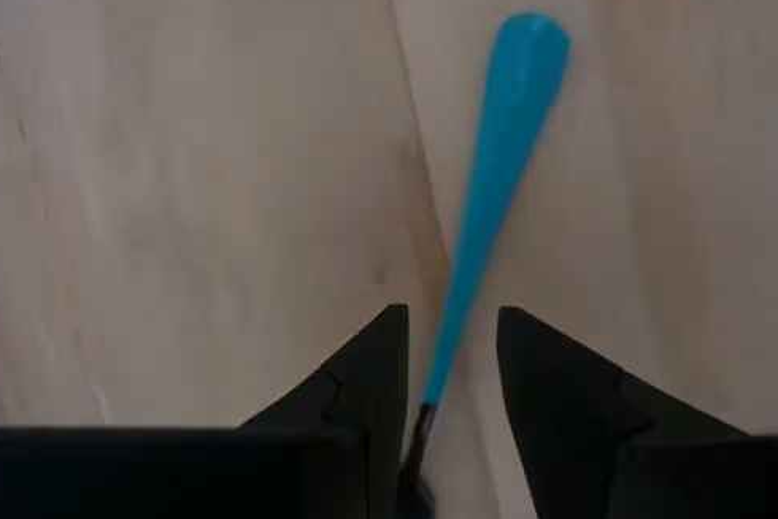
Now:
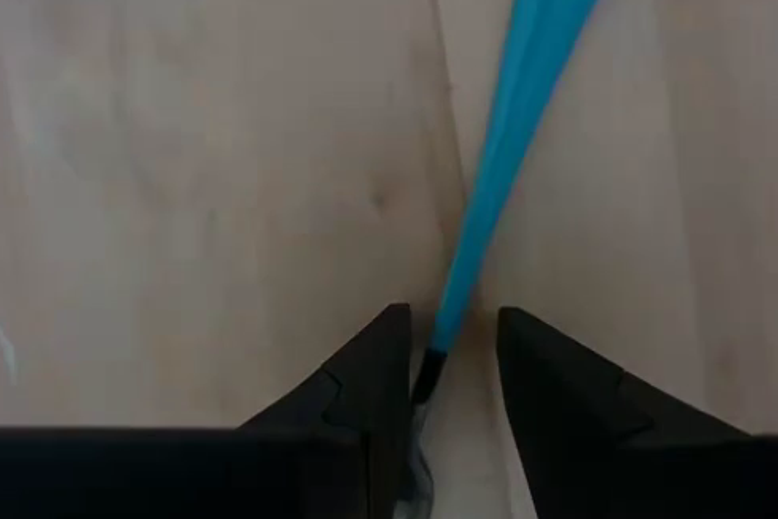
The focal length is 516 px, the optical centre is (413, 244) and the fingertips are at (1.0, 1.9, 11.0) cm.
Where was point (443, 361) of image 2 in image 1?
[435, 409]
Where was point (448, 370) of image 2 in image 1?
[440, 414]
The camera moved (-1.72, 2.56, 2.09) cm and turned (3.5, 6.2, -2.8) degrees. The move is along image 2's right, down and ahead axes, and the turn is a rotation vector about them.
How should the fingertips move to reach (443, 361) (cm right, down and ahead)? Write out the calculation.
Same point in image 1: (435, 409)
Lens distortion: small
Without the rotation = (435, 409) rotated by (-3.5, -6.2, 2.8) degrees = (370, 444)
Disparity in y = 444 − 361 = 83 px
Pixels from centre = 444 − 244 = 200 px
Depth = (focal length × move down − pixels from centre × move ahead) ÷ disparity = (516 × 2.56 − 200 × 2.09) ÷ 83 = (1320.96 − 418) ÷ 83 = 902.96 ÷ 83 = 10.9 cm
Right of the camera = (x − centre x) × depth ÷ focal length = (443 − 413) × 10.9 ÷ 516 = 0.6 cm
Down from the camera = (y − centre y) × depth ÷ focal length = (361 − 244) × 10.9 ÷ 516 = 2.5 cm
From the fingertips = (right, down, depth) − fingertips = (0.6, 2.5, 10.9) − (1.0, 1.9, 11.0) = (-0.4, 0.6, -0.1) cm
Is that point where the fingertips would close? yes
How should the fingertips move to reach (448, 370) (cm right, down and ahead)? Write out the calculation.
Same point in image 1: (440, 414)
Lens distortion: small
Without the rotation = (440, 414) rotated by (-3.5, -6.2, 2.8) degrees = (375, 450)
Disparity in y = 450 − 370 = 80 px
Pixels from centre = 450 − 244 = 206 px
Depth = (focal length × move down − pixels from centre × move ahead) ÷ disparity = (516 × 2.56 − 206 × 2.09) ÷ 80 = (1320.96 − 430.54) ÷ 80 = 890.42 ÷ 80 = 11.1 cm
Right of the camera = (x − centre x) × depth ÷ focal length = (448 − 413) × 11.1 ÷ 516 = 0.8 cm
Down from the camera = (y − centre y) × depth ÷ focal length = (370 − 244) × 11.1 ÷ 516 = 2.7 cm
From the fingertips = (right, down, depth) − fingertips = (0.8, 2.7, 11.1) − (1.0, 1.9, 11.0) = (-0.2, 0.8, 0.1) cm
Is that point where the fingertips would close? yes
